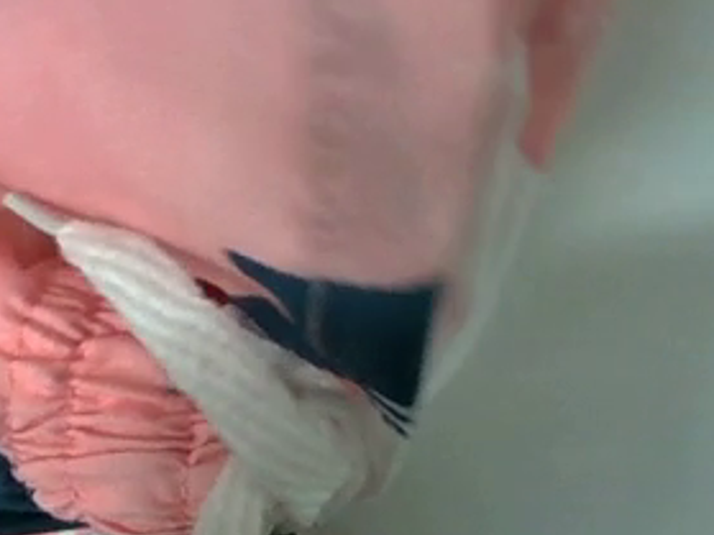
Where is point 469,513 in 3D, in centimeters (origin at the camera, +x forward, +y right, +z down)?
(13.6, 1.5, 3.3)

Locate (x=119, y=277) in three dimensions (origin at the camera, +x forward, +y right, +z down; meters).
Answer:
(0.113, -0.027, 0.001)

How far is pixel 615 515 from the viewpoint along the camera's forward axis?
0.425 ft

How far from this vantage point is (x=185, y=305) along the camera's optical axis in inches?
4.42

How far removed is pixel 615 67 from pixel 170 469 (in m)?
0.07

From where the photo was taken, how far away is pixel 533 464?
0.13 metres

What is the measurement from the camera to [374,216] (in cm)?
11.2

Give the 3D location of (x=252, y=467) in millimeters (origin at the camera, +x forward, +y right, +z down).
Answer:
(111, -12, 22)

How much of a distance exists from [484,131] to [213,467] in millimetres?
48

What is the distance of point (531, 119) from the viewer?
0.11m

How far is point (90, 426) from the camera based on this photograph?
4.65 inches

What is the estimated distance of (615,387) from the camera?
0.398 ft

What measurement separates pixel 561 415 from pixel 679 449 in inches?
0.56

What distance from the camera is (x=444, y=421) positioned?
13.1 centimetres

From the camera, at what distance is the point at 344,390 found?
0.386 feet

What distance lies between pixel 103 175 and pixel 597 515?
0.07 m

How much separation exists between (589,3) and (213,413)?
5.7 centimetres

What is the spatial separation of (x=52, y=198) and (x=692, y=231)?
7.3 centimetres
